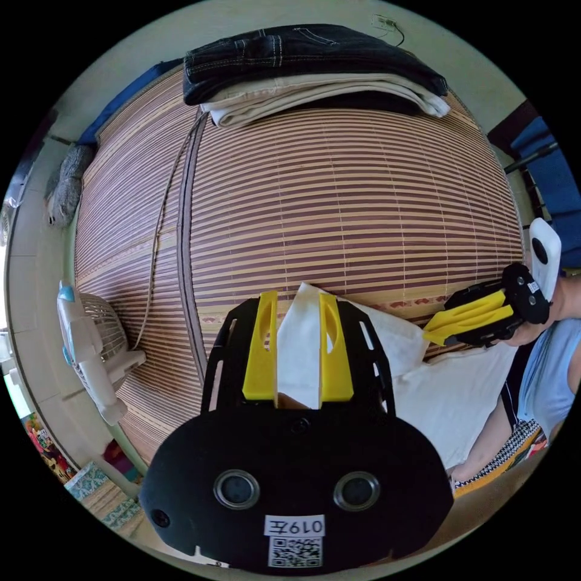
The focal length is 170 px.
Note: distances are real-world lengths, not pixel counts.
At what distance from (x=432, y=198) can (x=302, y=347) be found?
415mm

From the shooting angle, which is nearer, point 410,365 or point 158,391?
point 410,365

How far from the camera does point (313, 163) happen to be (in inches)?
10.75

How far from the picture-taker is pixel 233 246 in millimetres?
313

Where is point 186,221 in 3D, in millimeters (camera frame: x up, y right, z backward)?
(170, -241, -321)

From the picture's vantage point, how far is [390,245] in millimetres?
277

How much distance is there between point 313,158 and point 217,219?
23.0 centimetres

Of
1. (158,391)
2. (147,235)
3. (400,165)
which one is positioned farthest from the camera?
(158,391)

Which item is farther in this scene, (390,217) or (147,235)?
(147,235)

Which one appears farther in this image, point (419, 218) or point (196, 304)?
point (196, 304)

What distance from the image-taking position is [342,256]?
29.1 cm

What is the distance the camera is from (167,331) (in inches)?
14.56

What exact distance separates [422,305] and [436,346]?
109 millimetres

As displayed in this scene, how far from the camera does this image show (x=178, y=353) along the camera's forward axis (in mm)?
373

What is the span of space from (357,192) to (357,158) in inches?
3.32

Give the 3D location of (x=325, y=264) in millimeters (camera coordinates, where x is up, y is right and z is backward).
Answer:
(56, 59, -296)

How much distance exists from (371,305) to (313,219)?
190 millimetres

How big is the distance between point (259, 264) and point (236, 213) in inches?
4.54

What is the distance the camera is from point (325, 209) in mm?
284

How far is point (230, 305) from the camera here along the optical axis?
32.8 centimetres

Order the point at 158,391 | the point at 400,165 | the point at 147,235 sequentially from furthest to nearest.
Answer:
the point at 158,391 > the point at 147,235 > the point at 400,165

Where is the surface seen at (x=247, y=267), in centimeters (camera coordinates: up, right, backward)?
(5.6, -8.6, -31.4)

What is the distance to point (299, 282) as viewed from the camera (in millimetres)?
305
